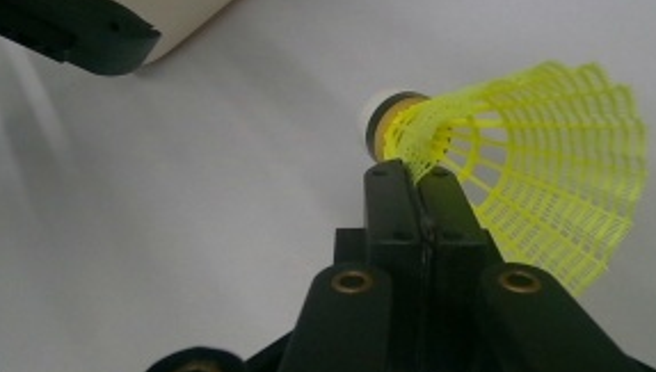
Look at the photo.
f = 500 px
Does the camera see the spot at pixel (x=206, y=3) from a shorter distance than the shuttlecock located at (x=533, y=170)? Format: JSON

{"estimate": false}

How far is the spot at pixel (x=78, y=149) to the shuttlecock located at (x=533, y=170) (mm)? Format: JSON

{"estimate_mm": 253}

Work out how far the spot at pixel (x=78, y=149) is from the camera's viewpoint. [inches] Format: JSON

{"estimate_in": 12}

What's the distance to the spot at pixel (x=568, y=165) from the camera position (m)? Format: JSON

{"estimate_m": 0.15}

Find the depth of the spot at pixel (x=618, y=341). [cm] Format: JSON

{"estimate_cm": 16}

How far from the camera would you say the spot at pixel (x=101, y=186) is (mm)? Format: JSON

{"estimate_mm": 275}

